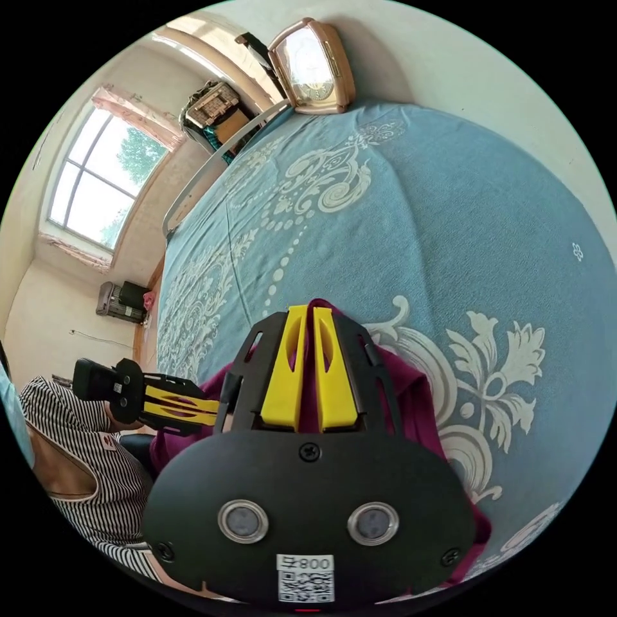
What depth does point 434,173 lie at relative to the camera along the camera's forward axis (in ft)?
0.488

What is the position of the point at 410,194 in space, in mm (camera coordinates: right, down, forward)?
(114, -135, 161)

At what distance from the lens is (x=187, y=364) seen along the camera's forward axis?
11.91 inches

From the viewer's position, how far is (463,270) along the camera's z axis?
0.121 m

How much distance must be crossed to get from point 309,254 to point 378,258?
84mm

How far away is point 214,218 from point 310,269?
1.372ft

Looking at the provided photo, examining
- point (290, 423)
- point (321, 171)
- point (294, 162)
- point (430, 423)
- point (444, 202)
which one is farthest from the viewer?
point (294, 162)

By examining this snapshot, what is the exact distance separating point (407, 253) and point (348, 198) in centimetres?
11.6

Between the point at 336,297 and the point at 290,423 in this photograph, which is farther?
the point at 336,297

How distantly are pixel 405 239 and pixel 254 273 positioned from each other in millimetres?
206

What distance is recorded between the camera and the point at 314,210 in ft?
0.757

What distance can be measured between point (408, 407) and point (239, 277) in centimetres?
28.0

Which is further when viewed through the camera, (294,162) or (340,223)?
(294,162)

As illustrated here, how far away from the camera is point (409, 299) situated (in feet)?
0.468

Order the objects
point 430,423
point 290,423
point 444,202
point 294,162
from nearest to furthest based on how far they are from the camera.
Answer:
point 290,423
point 430,423
point 444,202
point 294,162

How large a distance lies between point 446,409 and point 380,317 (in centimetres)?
9.8

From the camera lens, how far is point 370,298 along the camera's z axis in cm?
16.1

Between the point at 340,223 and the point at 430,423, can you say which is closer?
the point at 430,423

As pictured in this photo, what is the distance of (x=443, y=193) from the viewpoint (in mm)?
140

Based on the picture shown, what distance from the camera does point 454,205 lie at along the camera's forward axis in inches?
5.21

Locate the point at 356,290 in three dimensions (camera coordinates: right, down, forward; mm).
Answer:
(44, -22, 170)

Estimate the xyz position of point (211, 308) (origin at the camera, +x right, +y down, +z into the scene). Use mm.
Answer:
(-179, -7, 297)

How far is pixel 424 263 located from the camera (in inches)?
5.57
